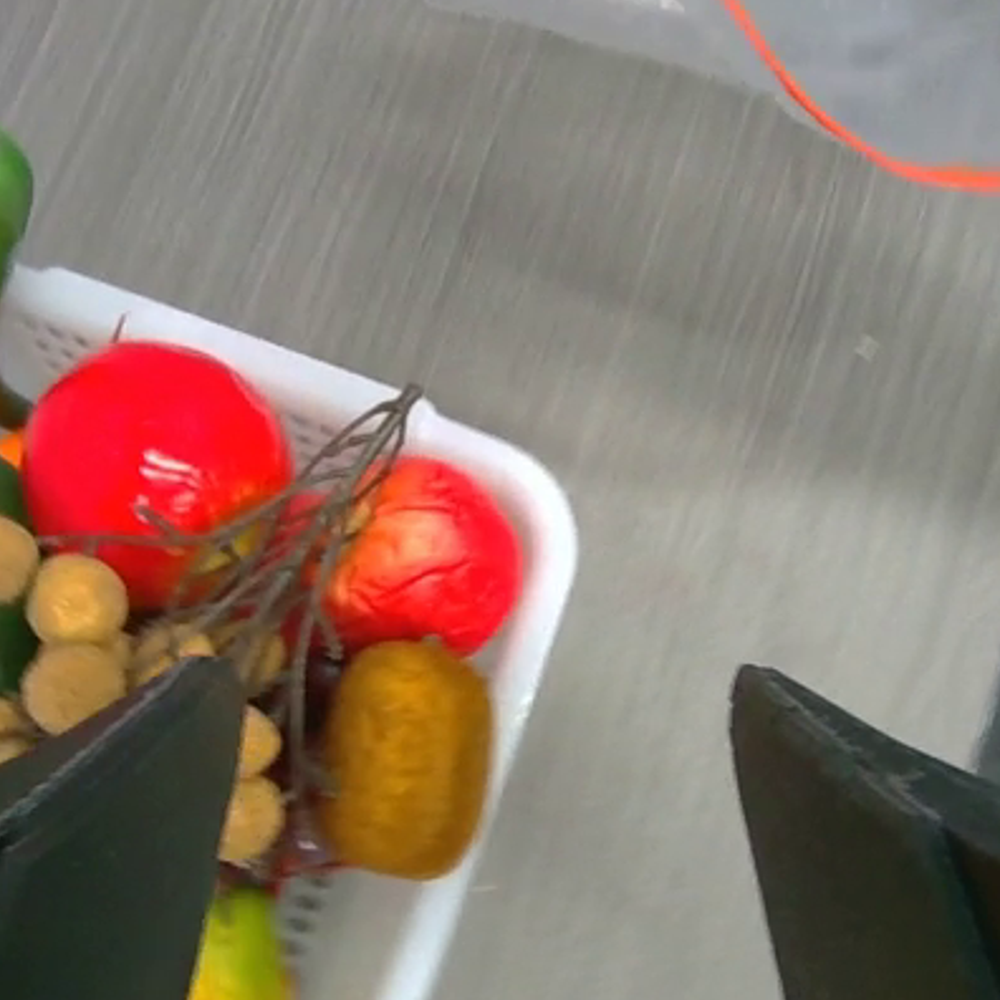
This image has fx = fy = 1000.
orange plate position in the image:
Not in this picture
white lattice basket (x, y):
(541, 521)
brown oval fruit position in the image:
(402, 753)
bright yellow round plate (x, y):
Not found
